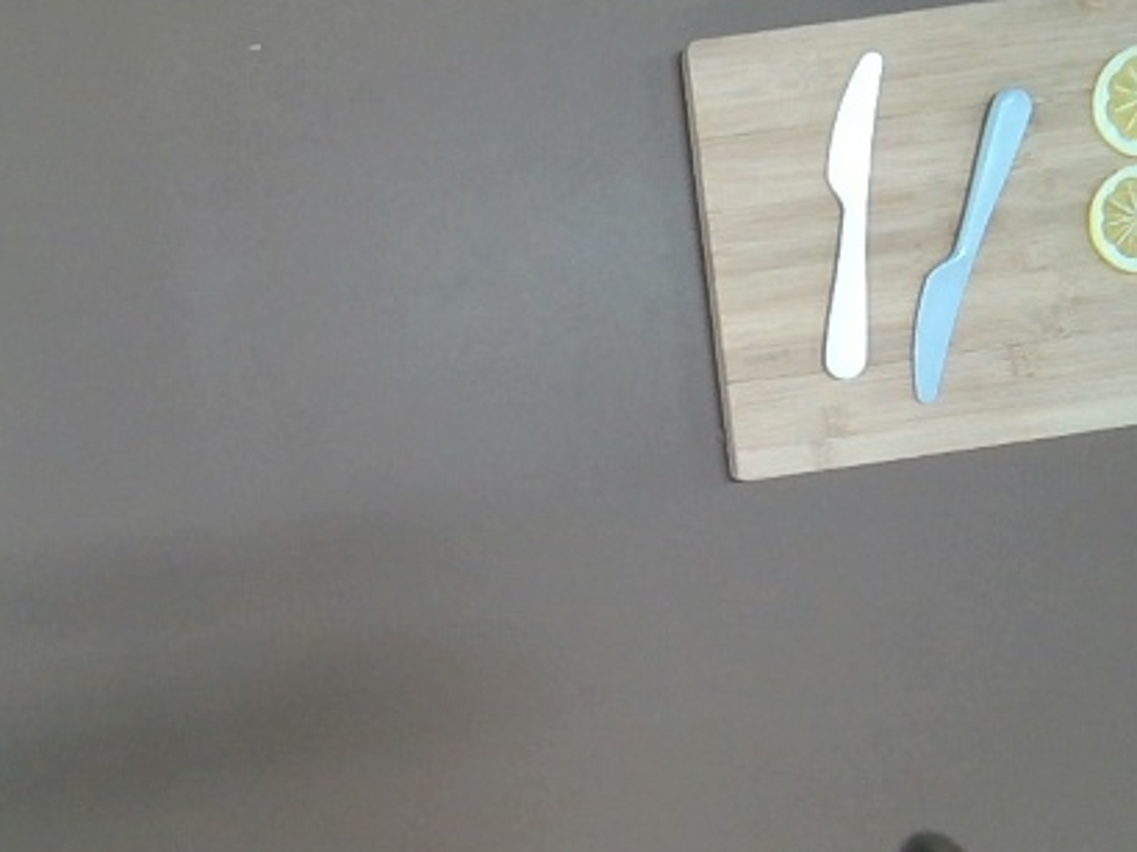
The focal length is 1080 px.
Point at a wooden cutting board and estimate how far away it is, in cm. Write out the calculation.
Location: (1071, 345)
Edge pixels: (978, 3), (1035, 438)
Apparent size = √((1035 − 978)² + (438 − 3)²) = 439 px
Actual size ≈ 23.7 cm
Depth = focal length × actual size / apparent size = 1080 × 23.7 / 439 = 58.3 cm
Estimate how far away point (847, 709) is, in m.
0.62
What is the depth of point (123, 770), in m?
0.61
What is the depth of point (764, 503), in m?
0.60
